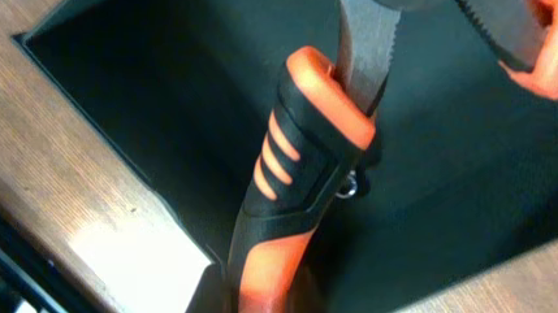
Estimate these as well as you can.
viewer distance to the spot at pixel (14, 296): 30 centimeters.
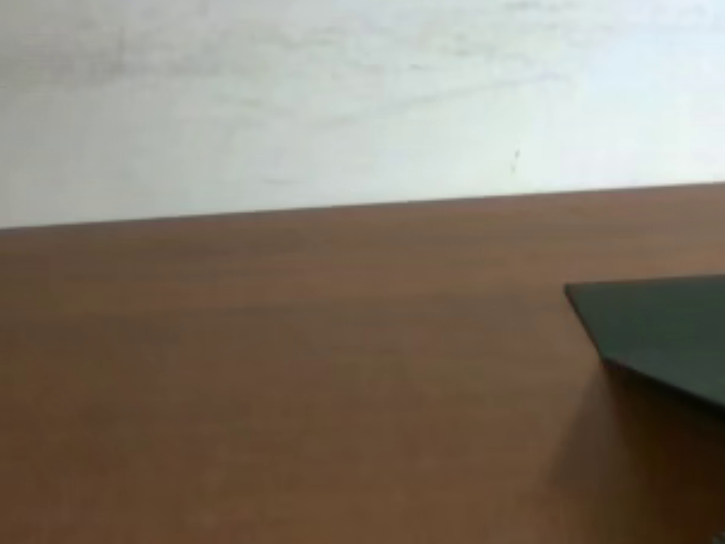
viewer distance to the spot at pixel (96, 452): 37 centimeters.
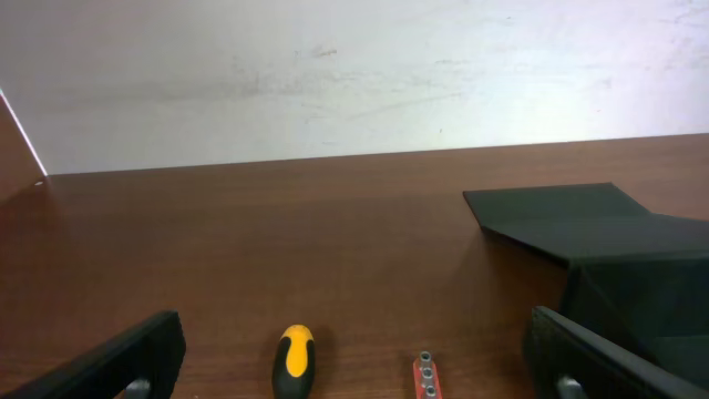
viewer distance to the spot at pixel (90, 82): 54 centimeters.
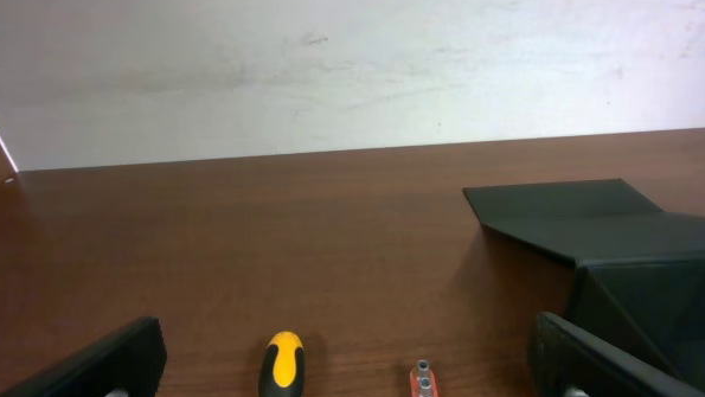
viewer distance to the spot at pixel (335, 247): 41 centimeters.
